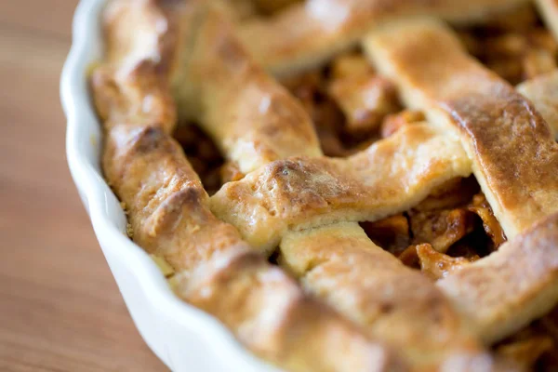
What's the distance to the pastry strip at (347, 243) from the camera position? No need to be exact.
Approximately 27 cm.

